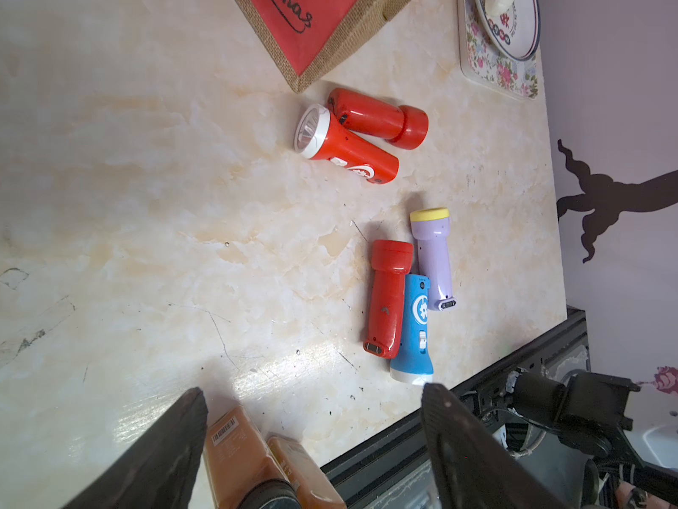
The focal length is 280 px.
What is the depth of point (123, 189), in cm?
22.2
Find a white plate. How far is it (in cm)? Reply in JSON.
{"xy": [513, 29], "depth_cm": 50.7}
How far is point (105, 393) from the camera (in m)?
0.213
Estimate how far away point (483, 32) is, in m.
0.472
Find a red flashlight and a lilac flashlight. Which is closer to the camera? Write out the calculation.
Red flashlight: pixel (391, 258), depth ≈ 30.9 cm
Lilac flashlight: pixel (428, 221), depth ≈ 34.3 cm
Depths: 30.9 < 34.3
Closer: red flashlight
